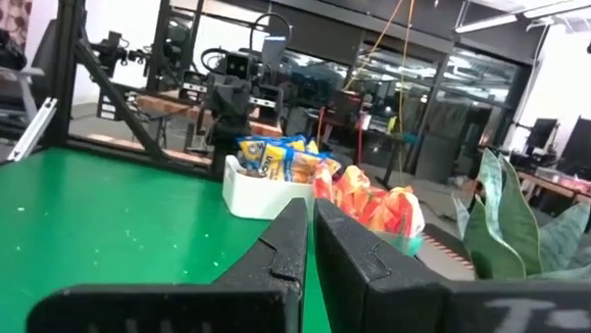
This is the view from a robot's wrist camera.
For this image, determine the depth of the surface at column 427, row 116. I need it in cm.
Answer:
~516.6cm.
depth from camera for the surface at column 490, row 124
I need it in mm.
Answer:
~5191mm.
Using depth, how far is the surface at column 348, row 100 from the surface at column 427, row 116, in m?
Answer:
~1.344m.
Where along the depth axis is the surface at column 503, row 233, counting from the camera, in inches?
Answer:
~12.2in.
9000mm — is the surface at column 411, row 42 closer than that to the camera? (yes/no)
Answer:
Yes.
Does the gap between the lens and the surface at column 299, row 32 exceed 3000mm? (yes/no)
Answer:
Yes.
